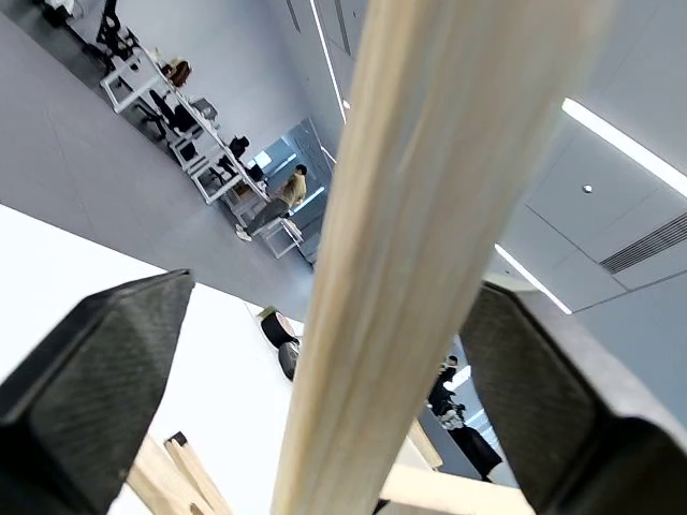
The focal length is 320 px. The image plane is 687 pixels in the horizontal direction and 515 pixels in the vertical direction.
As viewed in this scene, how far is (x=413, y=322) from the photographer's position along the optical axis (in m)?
0.058

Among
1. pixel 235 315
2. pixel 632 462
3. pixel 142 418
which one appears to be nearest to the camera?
pixel 632 462

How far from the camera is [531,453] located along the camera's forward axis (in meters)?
0.065

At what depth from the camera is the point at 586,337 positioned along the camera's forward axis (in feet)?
0.195

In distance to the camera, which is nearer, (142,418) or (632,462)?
(632,462)

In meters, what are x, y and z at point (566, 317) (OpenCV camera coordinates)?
(0.044, 0.009, 0.063)

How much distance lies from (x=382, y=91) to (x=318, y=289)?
0.035 metres

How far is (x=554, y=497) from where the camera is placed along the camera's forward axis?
61mm

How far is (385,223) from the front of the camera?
2.06 inches

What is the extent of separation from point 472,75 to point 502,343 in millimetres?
52

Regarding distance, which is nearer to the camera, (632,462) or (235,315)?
(632,462)

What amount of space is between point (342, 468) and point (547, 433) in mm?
42

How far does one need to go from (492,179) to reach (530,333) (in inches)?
1.22

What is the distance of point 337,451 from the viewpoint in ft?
0.228

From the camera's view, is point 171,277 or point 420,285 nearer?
point 420,285

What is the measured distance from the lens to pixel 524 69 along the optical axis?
0.148 feet

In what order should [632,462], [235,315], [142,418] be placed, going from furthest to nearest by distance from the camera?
[235,315] → [142,418] → [632,462]

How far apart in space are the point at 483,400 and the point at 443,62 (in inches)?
2.79

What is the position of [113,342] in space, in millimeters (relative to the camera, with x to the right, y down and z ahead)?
(-46, 15, 66)

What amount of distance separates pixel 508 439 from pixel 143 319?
3.37 inches

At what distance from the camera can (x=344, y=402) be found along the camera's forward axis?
0.210ft

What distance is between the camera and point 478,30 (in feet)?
0.142

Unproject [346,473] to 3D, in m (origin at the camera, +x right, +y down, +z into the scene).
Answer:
(0.001, 0.045, 0.072)
